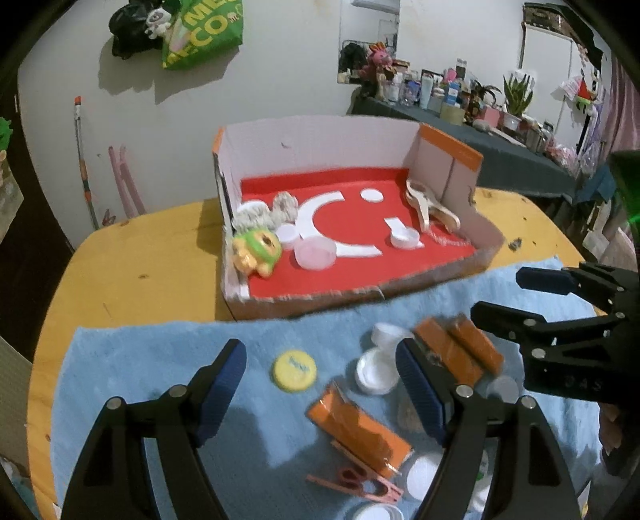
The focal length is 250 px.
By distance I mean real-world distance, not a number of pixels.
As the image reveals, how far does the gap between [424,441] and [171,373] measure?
0.19m

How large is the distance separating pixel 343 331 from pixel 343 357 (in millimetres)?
20

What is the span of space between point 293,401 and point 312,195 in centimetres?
25.0

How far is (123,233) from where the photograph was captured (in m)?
0.28

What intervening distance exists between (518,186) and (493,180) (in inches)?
7.66

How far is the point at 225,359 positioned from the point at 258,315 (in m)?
0.08

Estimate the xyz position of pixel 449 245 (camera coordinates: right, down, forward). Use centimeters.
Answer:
(14.5, -3.5, 24.9)

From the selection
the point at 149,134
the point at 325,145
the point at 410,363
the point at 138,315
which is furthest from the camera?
the point at 149,134

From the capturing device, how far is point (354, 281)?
0.701 feet

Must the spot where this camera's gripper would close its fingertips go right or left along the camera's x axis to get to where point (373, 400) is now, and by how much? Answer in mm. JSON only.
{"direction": "right", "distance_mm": 36}

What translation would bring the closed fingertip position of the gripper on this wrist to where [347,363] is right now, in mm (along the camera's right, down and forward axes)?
(20, 27, 38)

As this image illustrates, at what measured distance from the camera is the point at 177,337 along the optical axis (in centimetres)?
16.4

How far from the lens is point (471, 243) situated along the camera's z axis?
0.25 meters

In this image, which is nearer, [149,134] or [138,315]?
[138,315]

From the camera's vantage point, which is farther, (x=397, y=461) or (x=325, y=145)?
(x=325, y=145)

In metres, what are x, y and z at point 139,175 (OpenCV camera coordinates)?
(-0.855, -0.479, 0.852)

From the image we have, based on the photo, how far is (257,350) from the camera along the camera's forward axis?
165 millimetres

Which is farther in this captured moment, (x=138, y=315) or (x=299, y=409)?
(x=138, y=315)

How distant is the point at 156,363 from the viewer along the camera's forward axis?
15.6 cm

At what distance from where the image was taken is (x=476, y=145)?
0.52 m

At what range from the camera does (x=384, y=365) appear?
154mm

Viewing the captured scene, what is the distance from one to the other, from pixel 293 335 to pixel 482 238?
230mm

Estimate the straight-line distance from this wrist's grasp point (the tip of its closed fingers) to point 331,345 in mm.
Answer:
48

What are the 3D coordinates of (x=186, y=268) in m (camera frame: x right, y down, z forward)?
(-0.141, -0.009, 0.232)

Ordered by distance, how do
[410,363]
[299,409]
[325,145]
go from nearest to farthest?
[410,363]
[299,409]
[325,145]

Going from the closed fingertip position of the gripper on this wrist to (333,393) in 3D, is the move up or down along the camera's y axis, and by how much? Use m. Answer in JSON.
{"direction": "down", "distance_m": 0.039}

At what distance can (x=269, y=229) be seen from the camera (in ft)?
0.77
